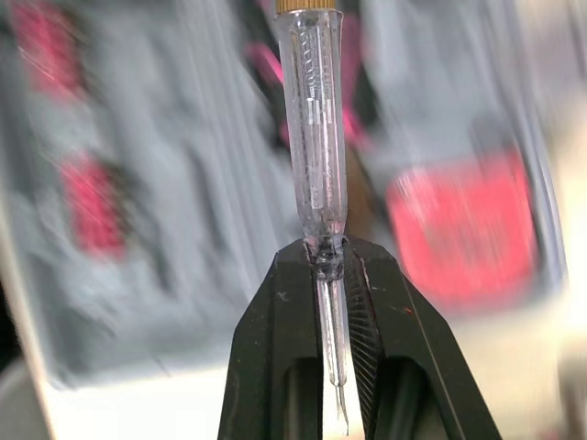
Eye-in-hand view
Q: What's the z-distance of the spot at (390, 148) from the camera? Roughly is fine. Reply in plain English.
A: Estimated at 0.15 m.
Q: how far is the spot at (17, 187) from the spot at (132, 37) in real life
Roughly is fine. Reply in plain English.
A: Around 0.09 m, point to point.
Q: what is distance between the spot at (516, 401) and the spot at (271, 137)
Roughly is fine. Reply in plain English.
A: Looks like 0.16 m.
